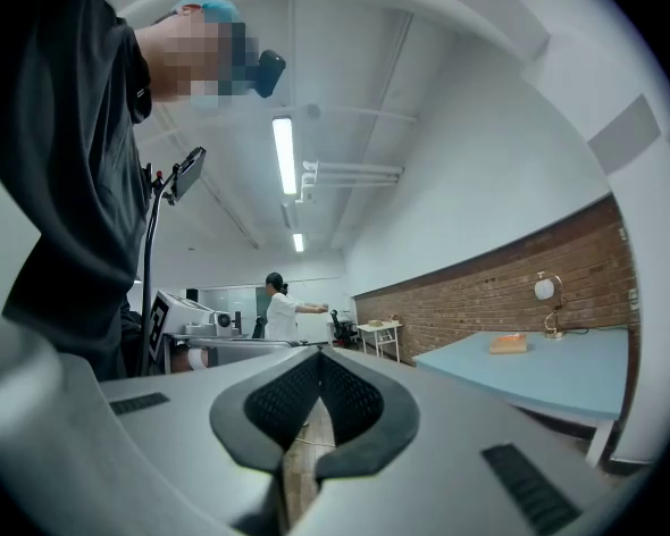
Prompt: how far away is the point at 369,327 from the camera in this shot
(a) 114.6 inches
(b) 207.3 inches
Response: a

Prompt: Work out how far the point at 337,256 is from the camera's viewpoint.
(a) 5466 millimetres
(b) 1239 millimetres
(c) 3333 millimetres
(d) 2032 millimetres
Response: a

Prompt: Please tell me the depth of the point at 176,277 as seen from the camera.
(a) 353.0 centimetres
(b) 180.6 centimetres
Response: a

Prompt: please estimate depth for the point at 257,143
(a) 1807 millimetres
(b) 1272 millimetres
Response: a

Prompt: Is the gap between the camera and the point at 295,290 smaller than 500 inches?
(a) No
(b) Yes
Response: b

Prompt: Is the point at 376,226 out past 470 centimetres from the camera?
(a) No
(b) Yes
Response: a

